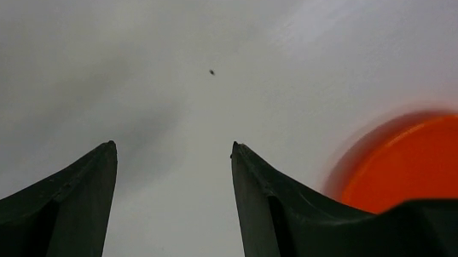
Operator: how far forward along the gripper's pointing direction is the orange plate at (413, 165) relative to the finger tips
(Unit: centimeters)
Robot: roughly 5.5cm
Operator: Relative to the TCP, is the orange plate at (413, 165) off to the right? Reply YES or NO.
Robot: YES
